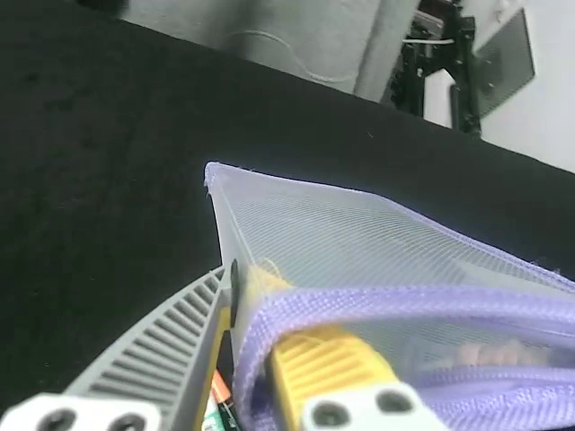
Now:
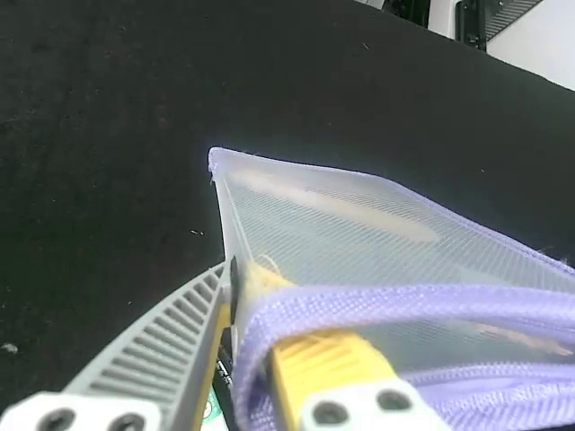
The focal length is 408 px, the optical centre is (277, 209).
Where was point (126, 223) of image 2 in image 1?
[149, 299]
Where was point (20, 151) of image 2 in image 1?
[57, 235]
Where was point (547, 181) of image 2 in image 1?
[539, 250]
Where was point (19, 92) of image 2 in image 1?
[58, 183]
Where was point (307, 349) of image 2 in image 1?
moved
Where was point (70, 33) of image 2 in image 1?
[105, 131]
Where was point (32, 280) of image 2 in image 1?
[62, 356]
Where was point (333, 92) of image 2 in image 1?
[335, 174]
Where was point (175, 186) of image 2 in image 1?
[194, 263]
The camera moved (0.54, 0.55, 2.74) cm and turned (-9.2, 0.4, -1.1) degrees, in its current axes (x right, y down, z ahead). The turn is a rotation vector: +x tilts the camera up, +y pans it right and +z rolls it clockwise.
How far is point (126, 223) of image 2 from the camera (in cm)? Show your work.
Same point in image 1: (149, 299)
Lens distortion: small
Corrected for the turn = (149, 299) rotated by (9.2, -0.4, 1.1) degrees = (148, 230)
Disparity in x = 148 − 126 = 22 px
Pixels from centre = 148 − 277 = -129 px
Depth = (focal length × move right − pixels from centre × move ahead) / disparity = (408 × 0.54 − (-129) × 2.74) / 22 = (220.32 − (-353.46)) / 22 = 573.78 / 22 = 26.1 cm
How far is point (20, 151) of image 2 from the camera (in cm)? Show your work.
Same point in image 1: (57, 235)
Lens distortion: small
Corrected for the turn = (57, 235) rotated by (9.2, -0.4, 1.1) degrees = (53, 165)
Disparity in x = 53 − 20 = 33 px
Pixels from centre = 53 − 277 = -224 px
Depth = (focal length × move right − pixels from centre × move ahead) / disparity = (408 × 0.54 − (-224) × 2.74) / 33 = (220.32 − (-613.76)) / 33 = 834.08 / 33 = 25.3 cm
